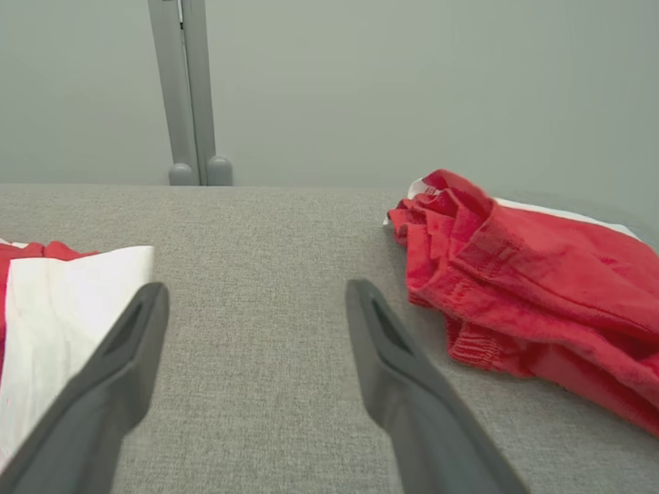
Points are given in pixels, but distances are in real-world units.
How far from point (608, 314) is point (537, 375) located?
0.047 m

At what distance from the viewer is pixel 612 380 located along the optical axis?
200mm

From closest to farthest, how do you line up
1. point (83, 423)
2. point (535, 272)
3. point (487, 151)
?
point (83, 423), point (535, 272), point (487, 151)

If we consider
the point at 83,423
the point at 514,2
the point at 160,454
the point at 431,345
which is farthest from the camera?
the point at 514,2

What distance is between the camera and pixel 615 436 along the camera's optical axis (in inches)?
8.18

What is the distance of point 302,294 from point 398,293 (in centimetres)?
5.5

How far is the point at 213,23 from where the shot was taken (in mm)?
564

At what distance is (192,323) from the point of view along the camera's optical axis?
0.229 meters

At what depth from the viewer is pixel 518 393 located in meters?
0.218

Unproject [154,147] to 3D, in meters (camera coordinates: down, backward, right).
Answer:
(-0.149, -0.635, -0.259)

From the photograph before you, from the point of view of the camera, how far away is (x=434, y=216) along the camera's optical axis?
9.36 inches

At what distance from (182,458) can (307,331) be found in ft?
0.295

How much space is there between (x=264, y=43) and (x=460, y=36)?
0.816ft

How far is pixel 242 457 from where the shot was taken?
0.175 metres

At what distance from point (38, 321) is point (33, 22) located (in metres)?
0.535

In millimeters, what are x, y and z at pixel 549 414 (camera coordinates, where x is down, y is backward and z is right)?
(73, -212, 94)

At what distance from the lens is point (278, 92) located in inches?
24.66

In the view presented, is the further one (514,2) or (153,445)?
(514,2)

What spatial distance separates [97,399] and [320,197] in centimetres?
31.6

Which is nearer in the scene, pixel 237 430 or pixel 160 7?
pixel 237 430

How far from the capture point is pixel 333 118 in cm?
65.7

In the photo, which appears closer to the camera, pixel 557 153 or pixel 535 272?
pixel 535 272

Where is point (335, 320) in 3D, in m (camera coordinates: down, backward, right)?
(0.039, -0.243, 0.003)
